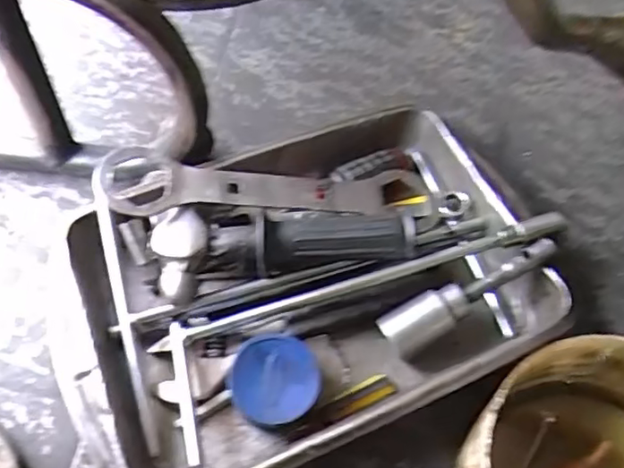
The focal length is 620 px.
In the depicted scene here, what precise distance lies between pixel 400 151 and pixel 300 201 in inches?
4.81

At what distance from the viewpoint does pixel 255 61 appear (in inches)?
25.86

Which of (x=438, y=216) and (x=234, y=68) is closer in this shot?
(x=438, y=216)

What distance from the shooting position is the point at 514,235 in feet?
1.541

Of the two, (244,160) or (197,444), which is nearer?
(197,444)

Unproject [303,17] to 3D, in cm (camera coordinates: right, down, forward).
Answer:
(-0.9, -24.0, 68.5)

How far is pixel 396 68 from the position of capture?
650mm

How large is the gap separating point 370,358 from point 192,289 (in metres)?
0.145

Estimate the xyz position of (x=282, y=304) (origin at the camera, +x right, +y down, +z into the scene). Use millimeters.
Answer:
(-22, 53, 461)

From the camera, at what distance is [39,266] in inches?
20.45

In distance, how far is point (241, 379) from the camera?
41.9 cm

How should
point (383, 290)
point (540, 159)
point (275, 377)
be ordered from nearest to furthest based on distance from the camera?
point (275, 377) < point (383, 290) < point (540, 159)

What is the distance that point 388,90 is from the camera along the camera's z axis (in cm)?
62.6

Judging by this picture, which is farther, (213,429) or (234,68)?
(234,68)

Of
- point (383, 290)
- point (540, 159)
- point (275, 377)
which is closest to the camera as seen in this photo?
point (275, 377)

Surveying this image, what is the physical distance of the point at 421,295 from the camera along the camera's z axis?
46.6 cm

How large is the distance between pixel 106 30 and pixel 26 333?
13.32 inches

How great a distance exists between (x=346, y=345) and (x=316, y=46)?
0.341 metres

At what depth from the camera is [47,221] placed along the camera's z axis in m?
0.546

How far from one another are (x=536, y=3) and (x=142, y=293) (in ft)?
1.178

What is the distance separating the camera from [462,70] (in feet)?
2.116

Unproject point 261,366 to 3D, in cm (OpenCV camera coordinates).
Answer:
(-3.4, 9.0, 42.0)

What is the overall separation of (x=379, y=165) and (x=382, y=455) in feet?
0.776
